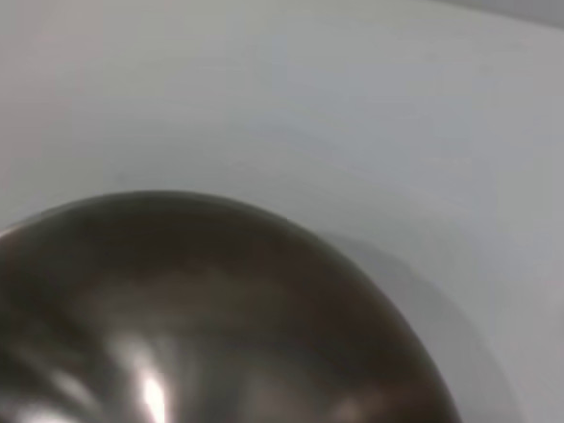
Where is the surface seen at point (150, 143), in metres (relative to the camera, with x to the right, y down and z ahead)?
(-0.073, -0.038, 0.327)

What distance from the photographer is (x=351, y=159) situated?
32.0 centimetres

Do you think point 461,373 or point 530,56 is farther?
point 530,56

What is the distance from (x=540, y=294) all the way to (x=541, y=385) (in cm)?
4.4

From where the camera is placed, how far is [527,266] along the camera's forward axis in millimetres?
284

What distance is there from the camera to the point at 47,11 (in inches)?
15.21

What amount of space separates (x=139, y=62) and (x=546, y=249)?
0.26 m

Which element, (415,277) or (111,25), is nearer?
(415,277)

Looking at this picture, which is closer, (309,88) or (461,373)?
(461,373)

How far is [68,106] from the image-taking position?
0.34 m

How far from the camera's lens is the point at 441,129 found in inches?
13.02

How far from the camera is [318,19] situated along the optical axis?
380 millimetres

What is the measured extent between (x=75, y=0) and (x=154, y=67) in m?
0.09

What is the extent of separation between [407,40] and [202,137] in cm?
14.8

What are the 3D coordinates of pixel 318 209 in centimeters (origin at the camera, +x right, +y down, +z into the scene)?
(1.9, -0.1, 30.3)

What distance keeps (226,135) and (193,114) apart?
0.03 metres

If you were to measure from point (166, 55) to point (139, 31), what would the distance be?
29 millimetres

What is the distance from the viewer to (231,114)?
33.7 cm

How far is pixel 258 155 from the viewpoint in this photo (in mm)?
322

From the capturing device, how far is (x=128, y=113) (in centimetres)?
33.8

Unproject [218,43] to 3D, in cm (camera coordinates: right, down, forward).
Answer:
(-4.0, -10.6, 36.8)
